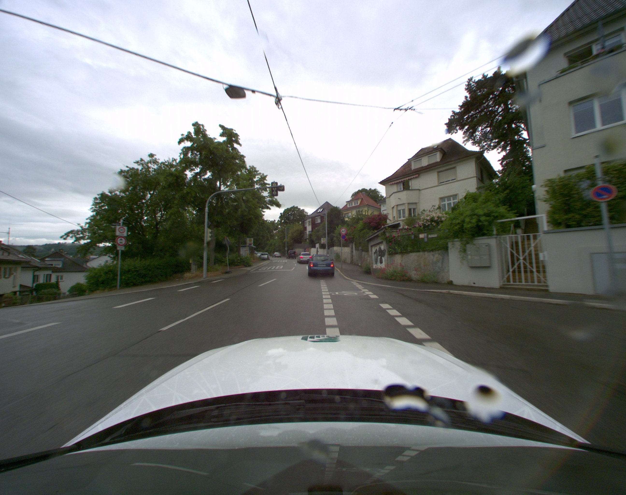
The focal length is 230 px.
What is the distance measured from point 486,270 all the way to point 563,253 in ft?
7.16

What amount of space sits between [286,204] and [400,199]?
1344 cm

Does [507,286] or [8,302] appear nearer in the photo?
[507,286]

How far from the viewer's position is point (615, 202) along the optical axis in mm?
6865

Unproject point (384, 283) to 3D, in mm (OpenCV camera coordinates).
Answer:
(3129, 1726, 10983)

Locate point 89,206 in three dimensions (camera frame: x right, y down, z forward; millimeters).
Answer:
(-16961, -2939, 17475)

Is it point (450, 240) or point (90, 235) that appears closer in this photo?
point (450, 240)

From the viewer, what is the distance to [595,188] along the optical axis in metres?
6.08

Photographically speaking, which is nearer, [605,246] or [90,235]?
[605,246]

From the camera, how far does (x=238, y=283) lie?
11.7 metres

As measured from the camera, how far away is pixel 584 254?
7.17 meters

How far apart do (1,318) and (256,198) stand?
20.0 m

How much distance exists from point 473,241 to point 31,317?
48.9 feet

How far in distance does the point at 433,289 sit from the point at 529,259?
561 cm

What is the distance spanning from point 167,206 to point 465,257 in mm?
21249

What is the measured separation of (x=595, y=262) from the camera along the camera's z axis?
7.02 meters

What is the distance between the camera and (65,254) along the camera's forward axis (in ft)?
171

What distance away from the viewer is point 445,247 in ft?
34.2

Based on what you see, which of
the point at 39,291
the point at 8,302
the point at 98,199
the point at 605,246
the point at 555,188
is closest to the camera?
the point at 605,246

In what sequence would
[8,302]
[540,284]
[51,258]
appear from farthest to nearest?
[51,258] > [8,302] > [540,284]

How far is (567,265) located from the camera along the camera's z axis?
24.6 feet

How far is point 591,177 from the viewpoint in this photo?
721cm

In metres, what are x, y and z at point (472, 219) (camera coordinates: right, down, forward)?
(6.05, -1.03, 9.14)
